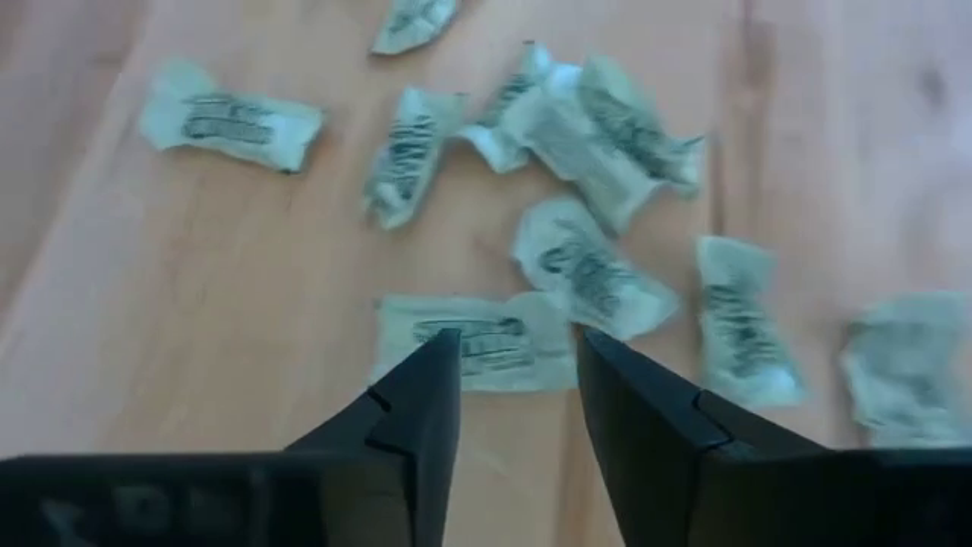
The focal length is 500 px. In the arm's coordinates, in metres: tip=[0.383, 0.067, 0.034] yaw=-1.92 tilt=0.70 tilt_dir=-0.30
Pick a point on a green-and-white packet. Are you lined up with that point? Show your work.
Green-and-white packet: at (518, 339)
Going straight down, the gripper lands at: (523, 378)
Error right in the image ≈ -0.001 m
Error up in the image ≈ 0.011 m
Image right, in the arm's axes = (cos(yaw), sin(yaw)) = (cos(-1.92), sin(-1.92)) = (-0.342, -0.940)
Image up, in the arm's axes = (-sin(yaw), cos(yaw)) = (0.940, -0.342)
Move = error right * image right + error up * image up = -0.001 * (-0.342, -0.940) + 0.011 * (0.940, -0.342) = (0.011, -0.003) m
Goal = tip + move = (0.383, 0.067) + (0.011, -0.003) = (0.394, 0.064) m
Length of the move = sqrt(0.011^2 + (-0.003)^2) = 0.011 m
Lined up (within 0.02 m)? 0.011 < 0.02, so yes
